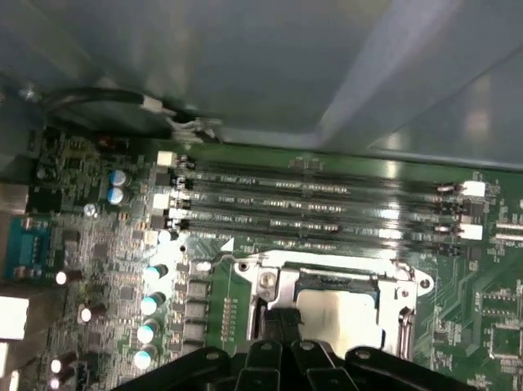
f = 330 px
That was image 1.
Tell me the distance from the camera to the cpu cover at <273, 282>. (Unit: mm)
162 millimeters

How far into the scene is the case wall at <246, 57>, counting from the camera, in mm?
86 millimeters

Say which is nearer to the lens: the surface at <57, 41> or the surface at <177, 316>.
the surface at <57, 41>

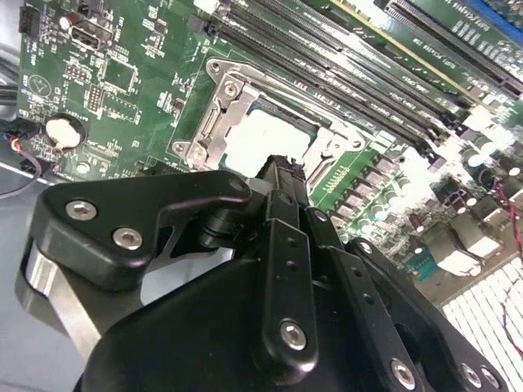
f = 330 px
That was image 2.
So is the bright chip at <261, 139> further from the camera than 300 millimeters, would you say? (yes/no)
no

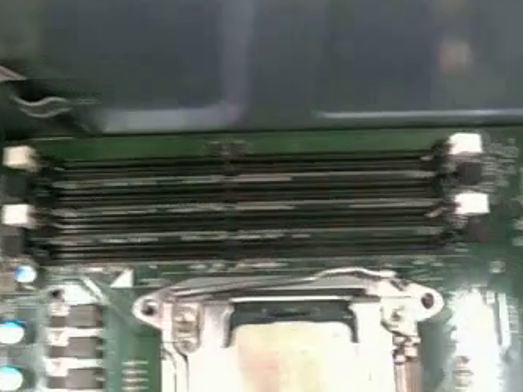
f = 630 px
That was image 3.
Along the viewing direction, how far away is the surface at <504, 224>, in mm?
222 millimeters

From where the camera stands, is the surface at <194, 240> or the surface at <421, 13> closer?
the surface at <421, 13>

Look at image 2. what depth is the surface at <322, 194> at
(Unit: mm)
221 millimeters

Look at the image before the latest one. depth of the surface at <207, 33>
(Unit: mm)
150 millimeters

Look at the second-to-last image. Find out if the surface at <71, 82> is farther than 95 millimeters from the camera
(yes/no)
yes

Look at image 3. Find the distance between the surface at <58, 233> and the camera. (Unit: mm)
211 millimeters

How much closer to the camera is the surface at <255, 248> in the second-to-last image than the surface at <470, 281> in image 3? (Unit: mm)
120 millimeters

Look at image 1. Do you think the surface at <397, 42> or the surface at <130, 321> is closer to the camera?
the surface at <397, 42>

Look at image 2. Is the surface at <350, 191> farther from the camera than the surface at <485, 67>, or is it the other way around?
the surface at <350, 191>

